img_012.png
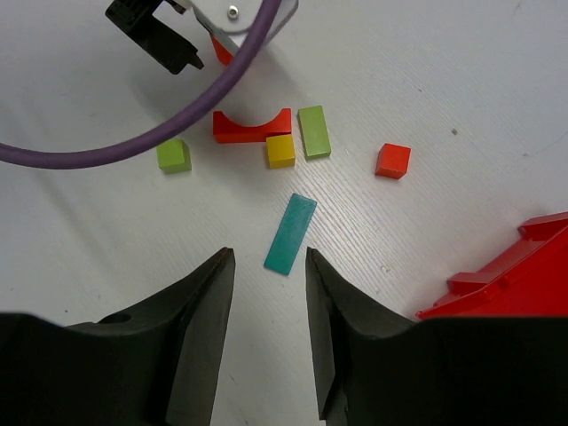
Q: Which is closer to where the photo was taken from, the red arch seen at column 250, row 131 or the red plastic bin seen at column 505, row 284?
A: The red plastic bin.
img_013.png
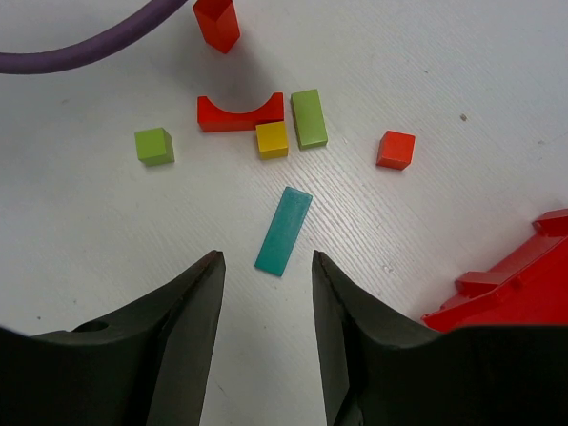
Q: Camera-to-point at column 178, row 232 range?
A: 33.5 cm.
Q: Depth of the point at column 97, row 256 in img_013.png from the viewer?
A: 33.3 cm.
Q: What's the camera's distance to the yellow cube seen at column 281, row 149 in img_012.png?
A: 32.8 cm.
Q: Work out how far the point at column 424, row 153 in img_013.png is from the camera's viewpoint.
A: 34.1 cm.
